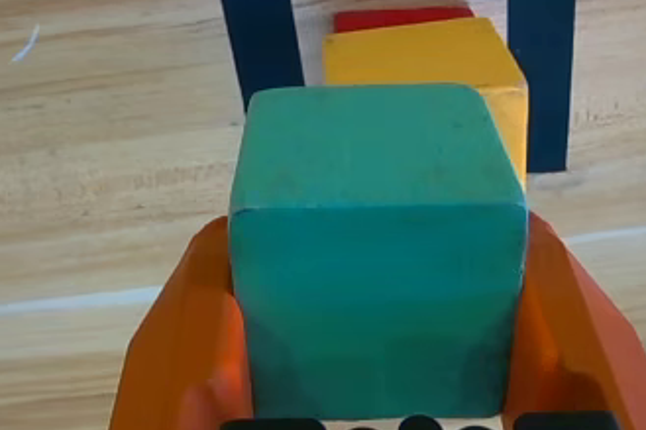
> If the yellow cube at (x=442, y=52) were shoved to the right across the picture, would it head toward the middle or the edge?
The edge.
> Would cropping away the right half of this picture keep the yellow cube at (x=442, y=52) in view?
No.
